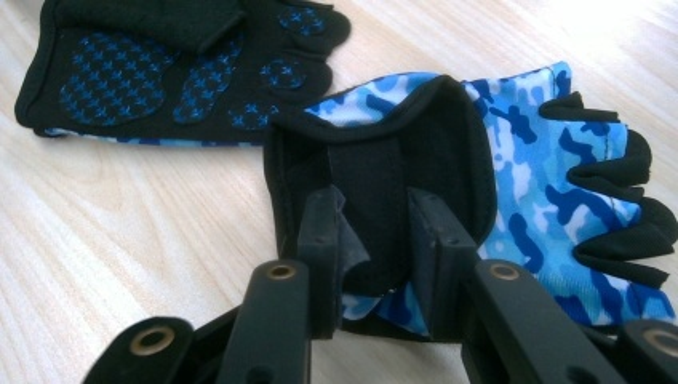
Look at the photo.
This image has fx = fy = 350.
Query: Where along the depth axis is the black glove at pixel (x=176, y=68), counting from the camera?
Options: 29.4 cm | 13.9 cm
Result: 13.9 cm
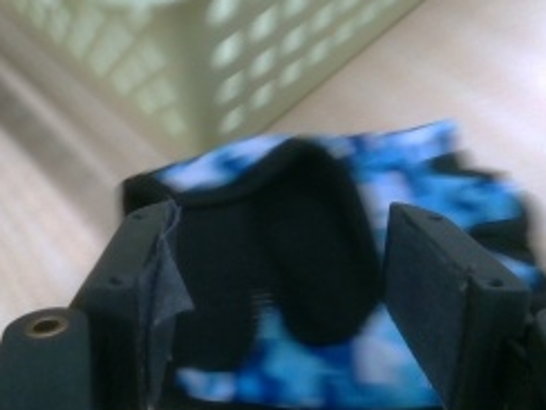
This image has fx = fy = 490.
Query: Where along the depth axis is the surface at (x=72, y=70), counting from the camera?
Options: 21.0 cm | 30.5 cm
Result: 21.0 cm
